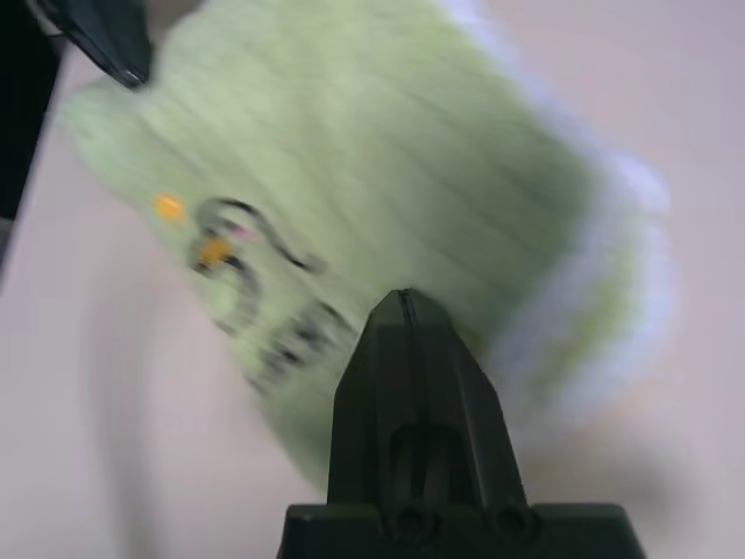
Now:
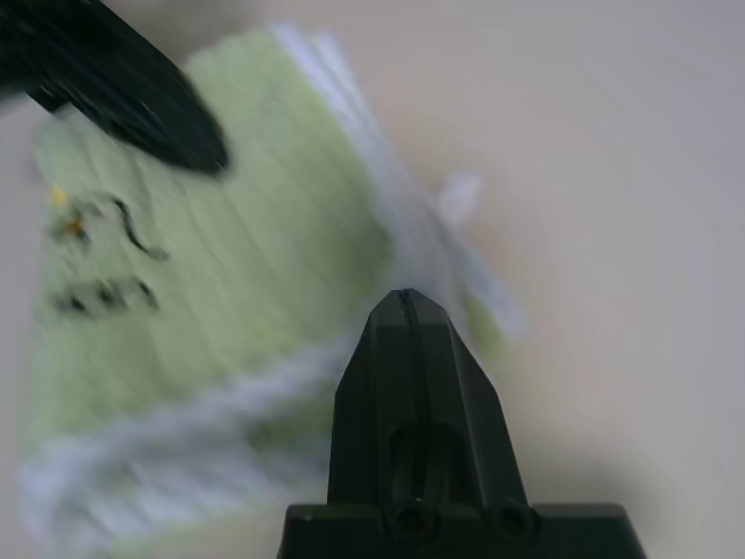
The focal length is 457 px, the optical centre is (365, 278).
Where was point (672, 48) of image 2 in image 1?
out of view
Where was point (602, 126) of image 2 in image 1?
out of view
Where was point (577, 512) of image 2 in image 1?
on the gripper
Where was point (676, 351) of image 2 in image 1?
out of view
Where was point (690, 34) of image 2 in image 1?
out of view
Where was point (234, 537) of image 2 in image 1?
hidden
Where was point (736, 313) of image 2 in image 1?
out of view
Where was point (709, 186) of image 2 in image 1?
out of view
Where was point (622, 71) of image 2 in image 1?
out of view
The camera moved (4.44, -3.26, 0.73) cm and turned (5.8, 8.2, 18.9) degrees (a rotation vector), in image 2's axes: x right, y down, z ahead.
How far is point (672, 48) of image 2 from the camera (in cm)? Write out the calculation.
Same point in image 1: out of view, so can't triangulate
Estimated depth ≈ 18.7 cm
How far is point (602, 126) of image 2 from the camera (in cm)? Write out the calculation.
Same point in image 1: out of view, so can't triangulate
Estimated depth ≈ 17.4 cm
